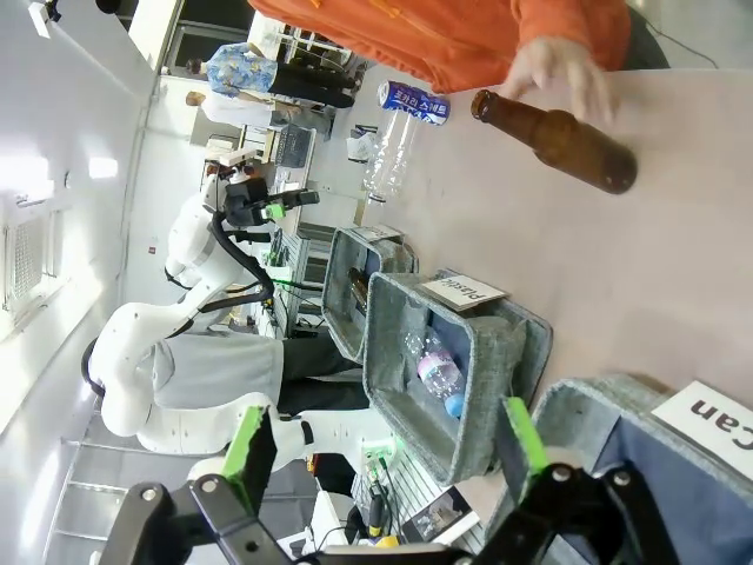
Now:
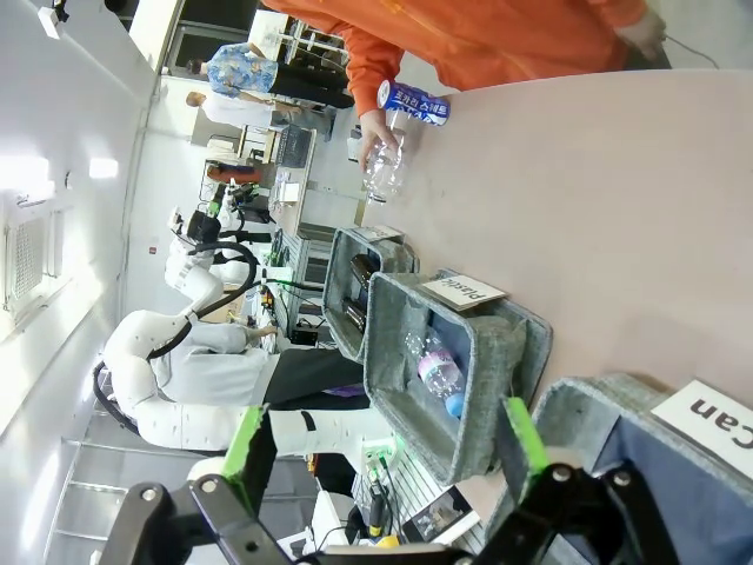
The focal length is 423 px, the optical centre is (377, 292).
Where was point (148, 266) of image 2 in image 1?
[148, 266]
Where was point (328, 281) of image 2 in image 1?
[328, 281]
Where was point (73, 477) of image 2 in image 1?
[72, 477]
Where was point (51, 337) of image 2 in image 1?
[50, 336]
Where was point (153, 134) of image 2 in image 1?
[152, 134]
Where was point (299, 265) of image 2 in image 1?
[298, 265]
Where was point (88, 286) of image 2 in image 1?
[88, 286]
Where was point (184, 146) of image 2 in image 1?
[183, 146]
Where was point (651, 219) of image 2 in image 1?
[651, 219]
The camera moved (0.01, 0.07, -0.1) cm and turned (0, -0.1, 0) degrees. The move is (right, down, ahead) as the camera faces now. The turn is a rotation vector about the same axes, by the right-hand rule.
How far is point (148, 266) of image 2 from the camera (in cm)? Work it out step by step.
Same point in image 1: (148, 266)
Lens distortion: too large to triangulate
Estimated depth: about 520.4 cm
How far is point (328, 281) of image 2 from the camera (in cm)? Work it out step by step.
Same point in image 1: (328, 281)
Lens distortion: small
Corrected for the turn = (328, 281) rotated by (0, 0.1, 0) degrees = (329, 281)
Parallax in x = 329 - 328 = 1 px, too small to triangulate
Estimated depth: about 102.7 cm
